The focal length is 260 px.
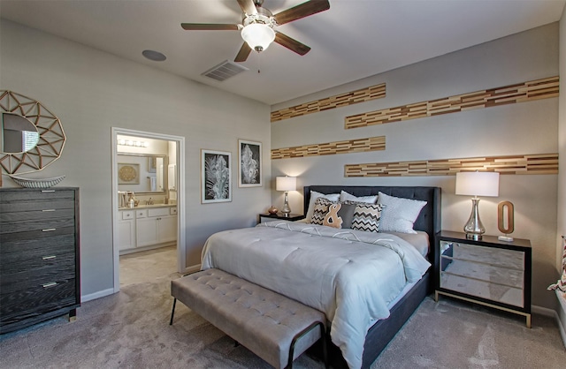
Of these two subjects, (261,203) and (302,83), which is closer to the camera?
(302,83)

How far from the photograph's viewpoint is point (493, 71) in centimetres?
300

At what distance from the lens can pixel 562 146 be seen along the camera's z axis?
246 cm

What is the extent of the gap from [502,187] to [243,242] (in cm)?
292

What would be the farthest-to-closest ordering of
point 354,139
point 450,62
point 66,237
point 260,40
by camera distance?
point 354,139 → point 450,62 → point 66,237 → point 260,40

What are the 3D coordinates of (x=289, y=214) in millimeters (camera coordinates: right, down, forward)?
(124, 554, 4922)

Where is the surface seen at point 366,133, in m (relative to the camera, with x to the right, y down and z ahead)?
(1.29, -0.79, 4.07)

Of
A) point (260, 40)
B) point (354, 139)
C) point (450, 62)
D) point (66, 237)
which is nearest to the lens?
point (260, 40)

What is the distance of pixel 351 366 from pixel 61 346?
2.38 meters

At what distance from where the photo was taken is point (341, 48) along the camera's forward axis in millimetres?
3139

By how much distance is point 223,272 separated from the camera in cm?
266

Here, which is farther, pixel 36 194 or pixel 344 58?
pixel 344 58

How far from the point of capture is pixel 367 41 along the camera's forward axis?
3.00m

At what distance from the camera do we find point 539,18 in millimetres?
2572

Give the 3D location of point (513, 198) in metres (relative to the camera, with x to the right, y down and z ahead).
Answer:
(2.52, 0.15, 2.88)

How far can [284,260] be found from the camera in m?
2.18

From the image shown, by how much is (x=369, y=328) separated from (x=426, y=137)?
2649mm

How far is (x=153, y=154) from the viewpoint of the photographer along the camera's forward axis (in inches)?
231

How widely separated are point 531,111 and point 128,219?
19.9 ft

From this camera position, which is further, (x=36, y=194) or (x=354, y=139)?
(x=354, y=139)

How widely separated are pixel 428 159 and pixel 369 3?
205 cm

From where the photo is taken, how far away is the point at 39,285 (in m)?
2.47

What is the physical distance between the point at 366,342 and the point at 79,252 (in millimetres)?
2844
